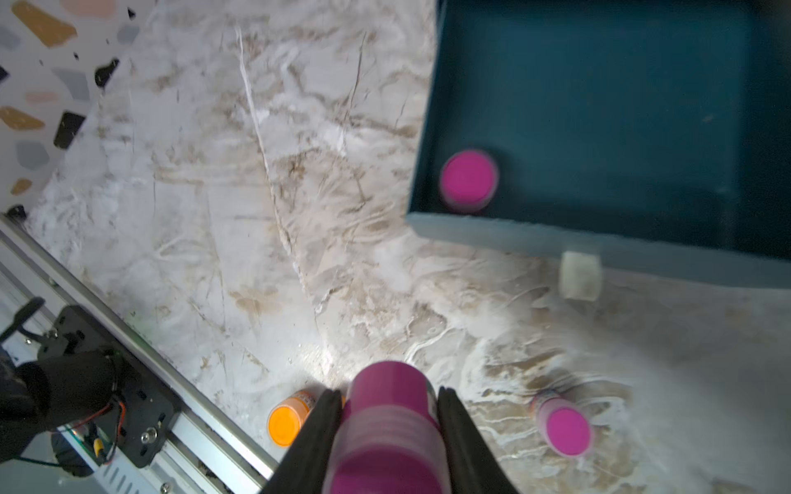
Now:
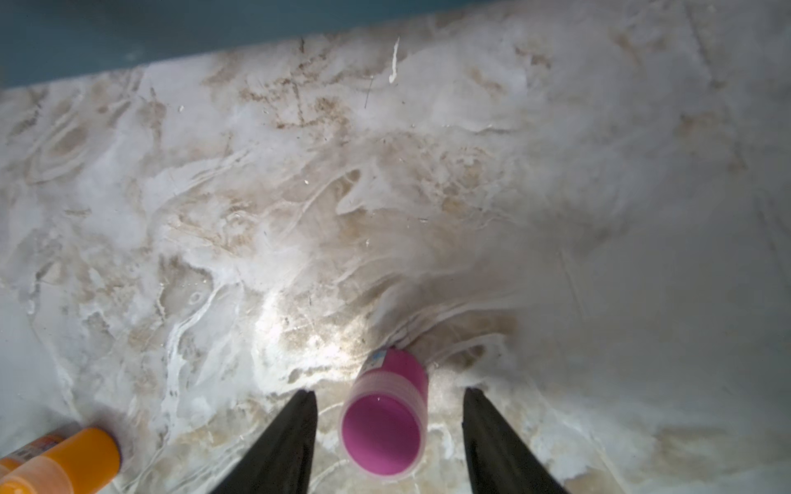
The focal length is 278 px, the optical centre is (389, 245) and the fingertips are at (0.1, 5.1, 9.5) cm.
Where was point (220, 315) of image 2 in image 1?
[446, 344]
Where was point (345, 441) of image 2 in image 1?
[546, 431]
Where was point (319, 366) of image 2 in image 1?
[504, 390]
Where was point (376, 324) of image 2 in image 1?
[545, 374]
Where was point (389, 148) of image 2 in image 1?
[568, 281]
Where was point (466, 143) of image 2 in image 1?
[612, 290]
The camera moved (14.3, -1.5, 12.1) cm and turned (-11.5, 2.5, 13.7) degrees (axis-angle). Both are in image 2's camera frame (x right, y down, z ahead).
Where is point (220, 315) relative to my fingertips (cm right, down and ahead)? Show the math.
In image 1: (446, 344)
Lens distortion: small
Corrected for the turn = (446, 344) rotated by (11.5, -2.5, -13.7) degrees = (446, 271)
Shift in x = 446 − 220 = 226 px
Pixels from centre = 446 − 389 = 57 px
Depth = (focal length × move right − pixels from centre × move ahead) ÷ shift = (278 × 14.3 − 57 × 12.1) ÷ 226 = (3975.4 − 689.7) ÷ 226 = 3285.7 ÷ 226 = 14.5 cm
Right of the camera ≈ -8.8 cm
Down from the camera ≈ 3.4 cm
Offset = (right, down, depth) − fingertips = (-8.8, 3.4, 14.5) − (0.1, 5.1, 9.5) = (-8.9, -1.7, 5.0) cm
Between the fingers? no
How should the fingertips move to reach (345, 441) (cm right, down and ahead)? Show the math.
In image 1: (546, 431)
Lens distortion: small
Corrected for the turn = (546, 431) rotated by (11.5, -2.5, -13.7) degrees = (546, 321)
Shift in x = 546 − 345 = 201 px
Pixels from centre = 546 − 389 = 157 px
Depth = (focal length × move right − pixels from centre × move ahead) ÷ shift = (278 × 14.3 − 157 × 12.1) ÷ 201 = (3975.4 − 1899.7) ÷ 201 = 2075.7 ÷ 201 = 10.3 cm
Right of the camera ≈ -1.6 cm
Down from the camera ≈ 6.8 cm
Offset = (right, down, depth) − fingertips = (-1.6, 6.8, 10.3) − (0.1, 5.1, 9.5) = (-1.7, 1.7, 0.8) cm
Between the fingers? no
